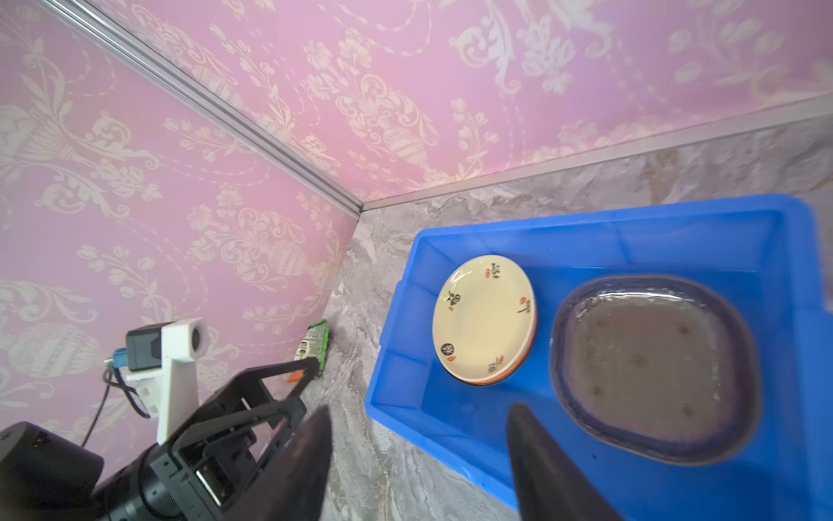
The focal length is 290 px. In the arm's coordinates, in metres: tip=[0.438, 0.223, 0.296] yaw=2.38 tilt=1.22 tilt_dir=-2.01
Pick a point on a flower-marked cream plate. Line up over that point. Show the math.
Flower-marked cream plate: pixel (484, 310)
Where the gripper would land: (614, 461)
Gap right in the picture ≈ -0.092 m
Gap up in the picture ≈ 0.160 m
Picture right, in the arm's axes = (cos(yaw), sin(yaw)) = (cos(2.38), sin(2.38)) = (-0.724, 0.690)
Picture up, in the arm's axes = (-sin(yaw), cos(yaw)) = (-0.690, -0.724)
Move = gap right * picture right + gap up * picture up = -0.092 * (-0.724, 0.690) + 0.160 * (-0.690, -0.724) = (-0.044, -0.179) m
New position = tip + move = (0.438, 0.223) + (-0.044, -0.179) = (0.394, 0.044) m
Distance to move = sqrt((-0.044)^2 + (-0.179)^2) = 0.184 m
Lined up already (within 0.02 m)? 0.184 >= 0.02, so no
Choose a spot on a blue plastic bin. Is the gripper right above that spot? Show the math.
Blue plastic bin: pixel (739, 245)
Where the gripper would land: (614, 461)
Gap right in the picture ≈ 0.148 m
Gap up in the picture ≈ 0.127 m
Picture right, in the arm's axes = (cos(yaw), sin(yaw)) = (cos(2.38), sin(2.38)) = (-0.724, 0.690)
Picture up, in the arm's axes = (-sin(yaw), cos(yaw)) = (-0.690, -0.724)
Move = gap right * picture right + gap up * picture up = 0.148 * (-0.724, 0.690) + 0.127 * (-0.690, -0.724) = (-0.195, 0.010) m
New position = tip + move = (0.438, 0.223) + (-0.195, 0.010) = (0.243, 0.233) m
Distance to move = sqrt((-0.195)^2 + 0.010^2) = 0.195 m
Lined up (within 0.02 m)? 0.195 >= 0.02, so no
